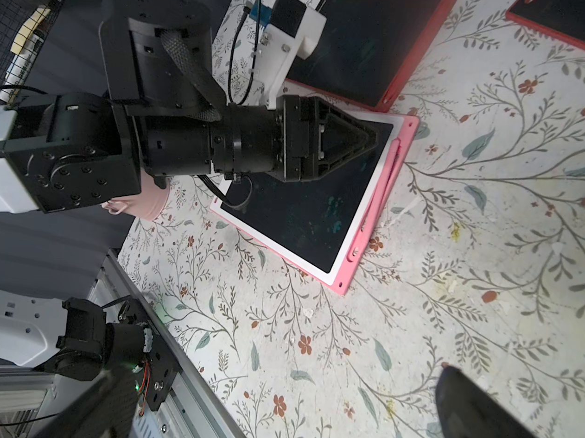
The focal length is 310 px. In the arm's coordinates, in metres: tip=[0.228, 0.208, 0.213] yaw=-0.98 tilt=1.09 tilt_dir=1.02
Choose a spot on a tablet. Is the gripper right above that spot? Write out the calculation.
Tablet: at (302, 218)
Where the gripper would land: (454, 383)
Gap right in the image ~ -0.132 m
Gap up in the image ~ 0.163 m
Image right, in the arm's axes = (cos(yaw), sin(yaw)) = (cos(-0.98), sin(-0.98)) = (0.557, -0.830)
Image up, in the arm's axes = (-sin(yaw), cos(yaw)) = (0.830, 0.557)
Move = gap right * image right + gap up * image up = -0.132 * (0.557, -0.830) + 0.163 * (0.830, 0.557) = (0.062, 0.200) m
Target = tip + move = (0.228, 0.208) + (0.062, 0.200) = (0.290, 0.408) m
Length of the move = sqrt(0.062**2 + 0.200**2) = 0.209 m
Lined up (within 0.02 m)? 0.209 >= 0.02, so no
